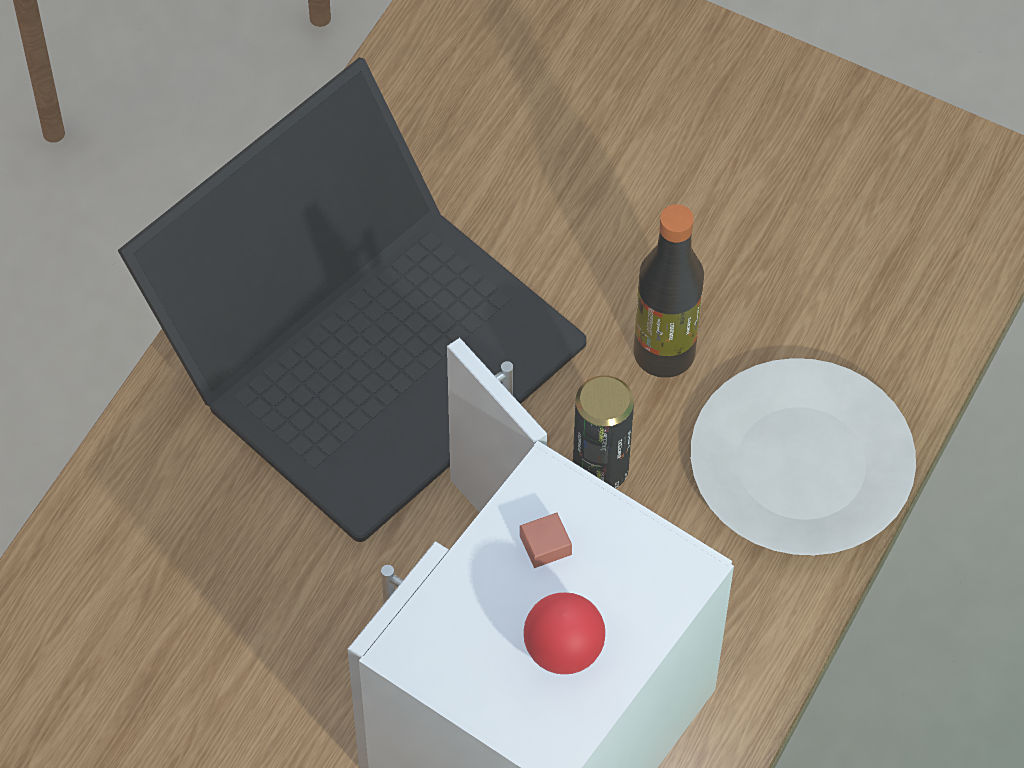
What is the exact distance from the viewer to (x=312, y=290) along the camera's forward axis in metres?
2.893

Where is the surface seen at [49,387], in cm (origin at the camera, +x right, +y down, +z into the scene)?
(-55.8, 0.4, 362.8)

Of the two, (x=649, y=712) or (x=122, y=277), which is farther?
(x=122, y=277)

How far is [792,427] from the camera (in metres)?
2.854

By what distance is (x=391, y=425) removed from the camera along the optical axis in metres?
2.844

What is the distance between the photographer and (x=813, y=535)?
9.142 feet

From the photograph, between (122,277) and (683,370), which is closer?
(683,370)

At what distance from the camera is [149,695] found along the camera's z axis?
2714 mm

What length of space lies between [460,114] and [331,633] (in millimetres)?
592

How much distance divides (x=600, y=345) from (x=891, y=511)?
0.328m

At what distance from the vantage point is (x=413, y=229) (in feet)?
9.681

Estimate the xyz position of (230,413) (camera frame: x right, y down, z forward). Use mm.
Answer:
(-267, 28, 2849)

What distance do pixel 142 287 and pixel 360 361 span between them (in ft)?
0.763

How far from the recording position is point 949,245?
2964 mm

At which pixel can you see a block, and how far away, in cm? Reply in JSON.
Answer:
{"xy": [545, 540], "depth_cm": 249.4}

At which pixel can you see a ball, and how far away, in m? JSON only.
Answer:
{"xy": [564, 633], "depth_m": 2.404}

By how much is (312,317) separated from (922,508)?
96.1cm

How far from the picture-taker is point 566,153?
301.8cm

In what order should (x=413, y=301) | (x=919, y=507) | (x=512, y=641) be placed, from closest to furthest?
(x=512, y=641) < (x=413, y=301) < (x=919, y=507)
